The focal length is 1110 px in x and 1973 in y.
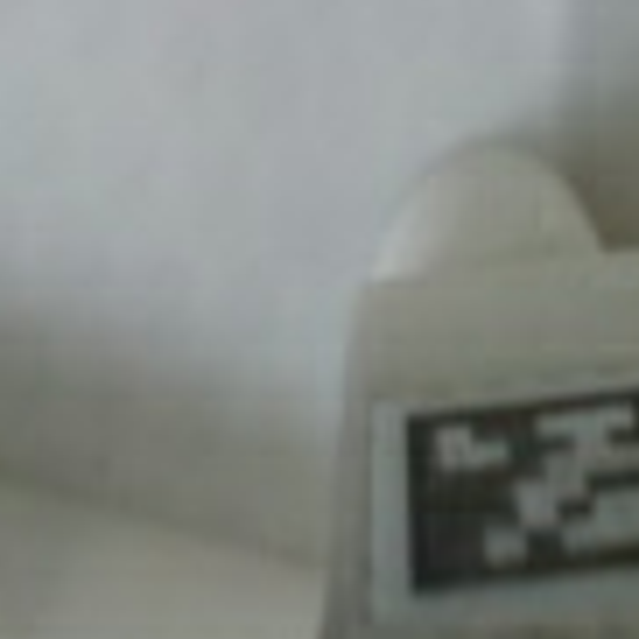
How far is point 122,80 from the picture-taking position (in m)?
0.136

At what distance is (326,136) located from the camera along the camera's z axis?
0.443 ft

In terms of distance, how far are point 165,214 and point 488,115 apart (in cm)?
3.9

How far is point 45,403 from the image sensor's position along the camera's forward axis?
14.1 centimetres

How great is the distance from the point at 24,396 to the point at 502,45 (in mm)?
62

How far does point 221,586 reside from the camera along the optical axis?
0.459ft

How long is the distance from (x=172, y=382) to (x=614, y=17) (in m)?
0.059

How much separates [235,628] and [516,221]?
44 mm

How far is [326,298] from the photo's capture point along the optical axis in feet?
0.451

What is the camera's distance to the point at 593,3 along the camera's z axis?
0.130 metres

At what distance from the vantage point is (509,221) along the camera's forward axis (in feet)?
0.422

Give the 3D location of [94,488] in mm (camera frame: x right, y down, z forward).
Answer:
(-27, 12, 142)

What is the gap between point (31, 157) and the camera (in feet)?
0.452

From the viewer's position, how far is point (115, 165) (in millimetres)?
137

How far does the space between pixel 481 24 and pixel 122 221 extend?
0.147 feet

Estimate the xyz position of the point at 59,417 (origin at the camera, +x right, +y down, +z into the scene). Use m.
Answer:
(-0.031, 0.007, 0.141)

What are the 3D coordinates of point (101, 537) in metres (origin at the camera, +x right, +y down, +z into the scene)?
(-0.026, 0.015, 0.142)

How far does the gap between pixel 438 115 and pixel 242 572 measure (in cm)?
4.0
